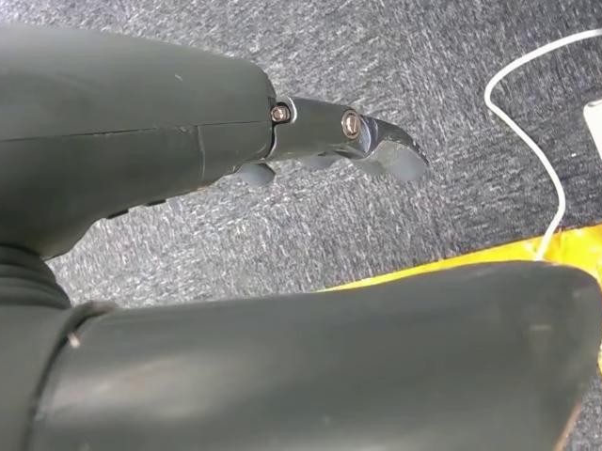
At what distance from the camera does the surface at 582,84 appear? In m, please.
0.506 m
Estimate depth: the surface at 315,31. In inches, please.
25.6 in
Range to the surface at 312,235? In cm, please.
70.1 cm
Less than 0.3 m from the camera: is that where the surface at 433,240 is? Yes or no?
no
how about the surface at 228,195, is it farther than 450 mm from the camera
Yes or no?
yes
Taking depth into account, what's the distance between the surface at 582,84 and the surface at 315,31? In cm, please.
38.7 cm
